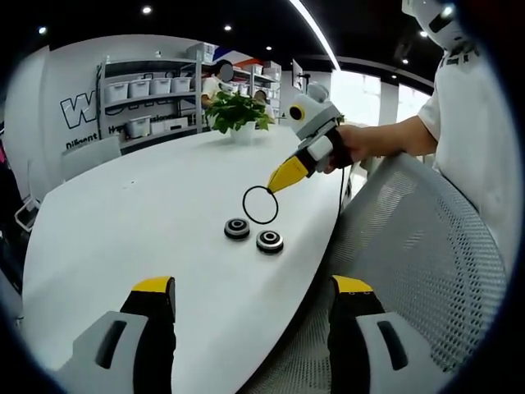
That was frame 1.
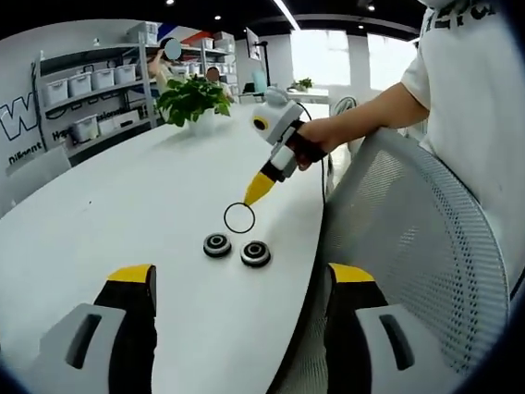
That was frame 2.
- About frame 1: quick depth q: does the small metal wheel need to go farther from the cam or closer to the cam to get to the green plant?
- Farther
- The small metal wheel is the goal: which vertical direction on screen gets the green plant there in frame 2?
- Down
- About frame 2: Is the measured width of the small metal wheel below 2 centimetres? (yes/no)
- No
